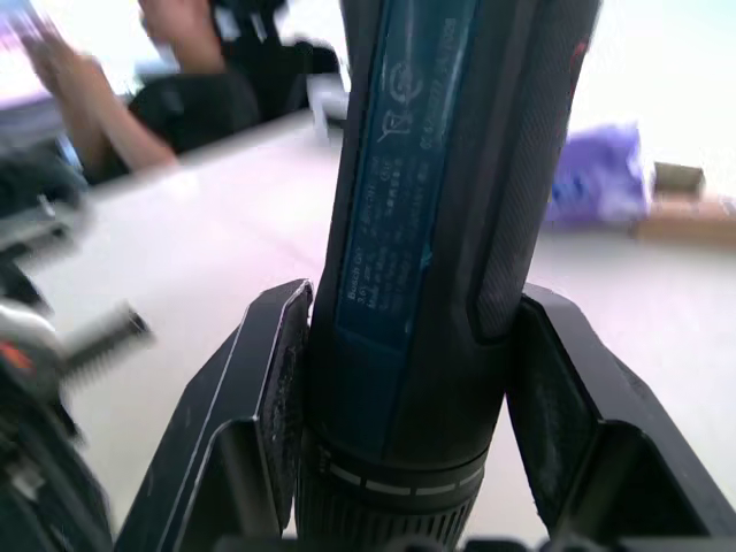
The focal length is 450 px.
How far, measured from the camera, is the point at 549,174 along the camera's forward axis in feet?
0.221

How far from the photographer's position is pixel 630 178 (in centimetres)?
39.6

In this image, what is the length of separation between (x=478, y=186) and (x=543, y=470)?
0.145 ft

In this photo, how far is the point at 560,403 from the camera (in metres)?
0.063

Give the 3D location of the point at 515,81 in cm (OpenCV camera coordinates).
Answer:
(2.0, -2.6, 6.0)

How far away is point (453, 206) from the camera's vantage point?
6.4 cm

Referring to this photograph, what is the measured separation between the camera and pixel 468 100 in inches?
2.39

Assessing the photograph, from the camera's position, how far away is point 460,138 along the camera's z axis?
0.203ft

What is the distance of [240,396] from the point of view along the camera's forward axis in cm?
6.0

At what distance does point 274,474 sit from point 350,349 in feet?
0.071

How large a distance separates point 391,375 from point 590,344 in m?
0.030

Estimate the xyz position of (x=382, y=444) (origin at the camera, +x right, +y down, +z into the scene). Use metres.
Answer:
(0.003, 0.029, 0.075)

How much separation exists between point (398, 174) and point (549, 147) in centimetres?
2.2

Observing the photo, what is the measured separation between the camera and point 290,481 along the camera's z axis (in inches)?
2.79

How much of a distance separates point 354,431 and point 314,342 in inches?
0.66

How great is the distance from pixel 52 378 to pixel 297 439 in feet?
0.392

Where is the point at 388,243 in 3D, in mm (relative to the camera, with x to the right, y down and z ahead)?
(3, -4, 67)

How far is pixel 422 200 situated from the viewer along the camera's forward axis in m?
0.065
